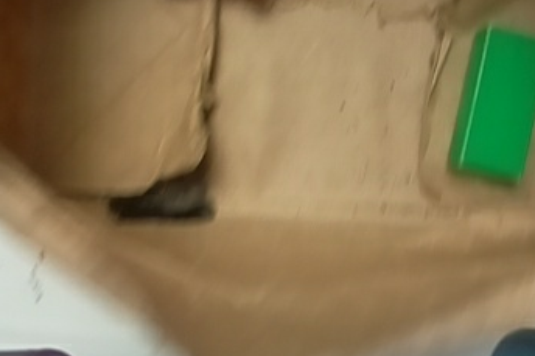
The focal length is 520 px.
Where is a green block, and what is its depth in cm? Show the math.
Pixel: (498, 112)
Edge pixels: (484, 176), (514, 33)
Size in the image = √((514 − 484)² + (176 − 33)²) = 146 px
Actual size ≈ 6.9 cm
Depth = focal length × actual size ÷ size in the image = 520 × 6.9 ÷ 146 = 24.6 cm
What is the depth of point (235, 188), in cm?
25.5
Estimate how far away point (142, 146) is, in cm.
25.5
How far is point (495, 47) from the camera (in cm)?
23.5
